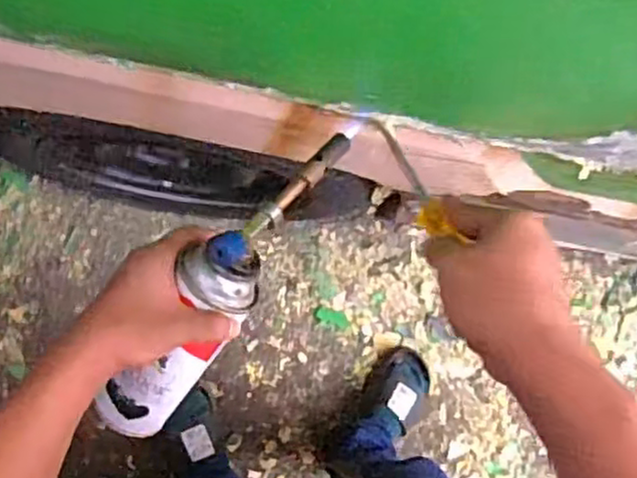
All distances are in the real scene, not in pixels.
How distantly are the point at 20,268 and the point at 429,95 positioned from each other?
89.9 cm

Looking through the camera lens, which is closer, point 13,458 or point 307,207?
point 13,458

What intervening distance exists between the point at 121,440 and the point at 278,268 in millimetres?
413

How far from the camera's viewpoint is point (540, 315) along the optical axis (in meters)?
0.370

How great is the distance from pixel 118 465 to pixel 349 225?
22.87 inches

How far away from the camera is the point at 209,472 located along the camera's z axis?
118.6 cm

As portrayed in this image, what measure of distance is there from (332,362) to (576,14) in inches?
37.66

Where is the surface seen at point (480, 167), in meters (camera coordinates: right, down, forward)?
(0.143, -0.063, 0.688)

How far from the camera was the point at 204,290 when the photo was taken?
1.618ft

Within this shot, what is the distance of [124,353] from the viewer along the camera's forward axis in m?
0.460

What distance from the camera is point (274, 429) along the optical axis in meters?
1.267

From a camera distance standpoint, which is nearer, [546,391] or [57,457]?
[546,391]

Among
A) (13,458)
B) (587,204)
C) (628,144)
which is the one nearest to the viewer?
(13,458)

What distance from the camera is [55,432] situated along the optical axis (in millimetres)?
430

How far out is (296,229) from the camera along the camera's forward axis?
4.422ft

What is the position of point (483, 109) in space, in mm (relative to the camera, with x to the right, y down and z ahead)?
(118, -94, 561)

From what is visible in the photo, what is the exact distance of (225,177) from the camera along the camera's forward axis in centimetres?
110.2

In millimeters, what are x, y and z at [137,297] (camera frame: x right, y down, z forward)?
(-123, 39, 478)

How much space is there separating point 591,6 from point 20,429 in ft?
1.314

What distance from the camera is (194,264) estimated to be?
50.1 cm

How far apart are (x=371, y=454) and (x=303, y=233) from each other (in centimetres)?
41.2

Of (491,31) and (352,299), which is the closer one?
(491,31)

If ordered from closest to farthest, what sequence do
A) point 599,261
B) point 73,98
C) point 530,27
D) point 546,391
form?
point 546,391 → point 530,27 → point 73,98 → point 599,261
